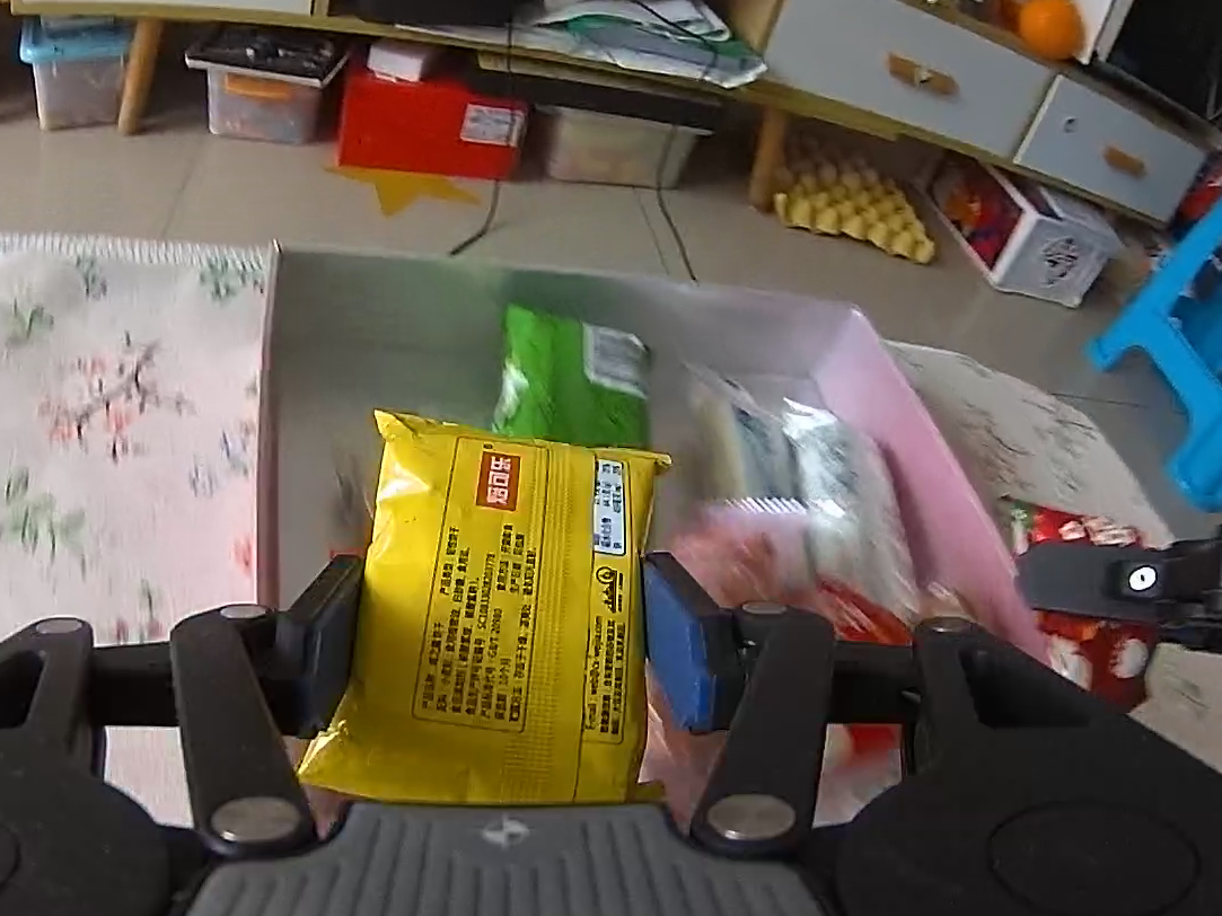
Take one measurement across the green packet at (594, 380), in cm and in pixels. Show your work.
Actual size ≈ 4.8 cm
Edges: (502, 370), (647, 386)
Size in pixels = √((647 − 502)² + (386 − 370)²) = 146 px
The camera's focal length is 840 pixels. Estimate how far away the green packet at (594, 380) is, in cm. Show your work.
Depth = focal length × actual size ÷ size in pixels = 840 × 4.8 ÷ 146 = 27.6 cm
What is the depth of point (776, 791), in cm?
6.3
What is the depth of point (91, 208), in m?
0.874
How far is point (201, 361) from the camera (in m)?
0.297
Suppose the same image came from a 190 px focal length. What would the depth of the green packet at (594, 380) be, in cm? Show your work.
Depth = focal length × actual size ÷ size in pixels = 190 × 4.8 ÷ 146 = 6.2 cm
